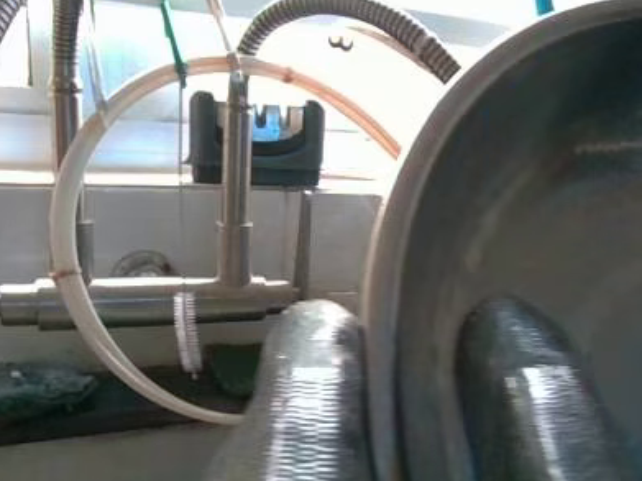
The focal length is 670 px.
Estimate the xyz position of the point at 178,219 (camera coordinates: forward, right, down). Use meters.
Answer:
(0.445, -0.095, -0.013)

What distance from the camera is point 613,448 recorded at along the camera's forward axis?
0.060 metres

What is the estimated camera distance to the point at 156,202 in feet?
1.444

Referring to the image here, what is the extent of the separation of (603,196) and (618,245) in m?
0.013

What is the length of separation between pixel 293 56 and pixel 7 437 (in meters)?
0.281

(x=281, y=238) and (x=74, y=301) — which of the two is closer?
(x=74, y=301)

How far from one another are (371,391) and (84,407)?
351 millimetres

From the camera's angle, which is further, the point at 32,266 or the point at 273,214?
the point at 273,214

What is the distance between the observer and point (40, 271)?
1.306 ft

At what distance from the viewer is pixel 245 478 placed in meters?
0.060

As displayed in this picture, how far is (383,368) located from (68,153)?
1.066 feet

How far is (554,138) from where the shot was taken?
15.0cm

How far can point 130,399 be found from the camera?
1.316ft

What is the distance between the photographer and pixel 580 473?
0.191ft

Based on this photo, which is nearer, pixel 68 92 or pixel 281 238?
pixel 68 92

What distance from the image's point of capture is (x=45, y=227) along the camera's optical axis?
39.6 centimetres

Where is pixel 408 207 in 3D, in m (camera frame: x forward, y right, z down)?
(0.103, 0.014, -0.005)

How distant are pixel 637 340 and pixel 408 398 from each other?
0.277 feet

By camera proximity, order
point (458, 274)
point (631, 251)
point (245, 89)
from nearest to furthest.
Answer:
point (458, 274)
point (631, 251)
point (245, 89)

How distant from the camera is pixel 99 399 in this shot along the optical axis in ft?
1.307

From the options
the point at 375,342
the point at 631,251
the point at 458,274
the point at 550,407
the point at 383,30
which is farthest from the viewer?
the point at 383,30

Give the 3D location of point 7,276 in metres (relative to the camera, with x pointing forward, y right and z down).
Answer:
(0.391, -0.183, 0.022)

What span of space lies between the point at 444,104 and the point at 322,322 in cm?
4.8
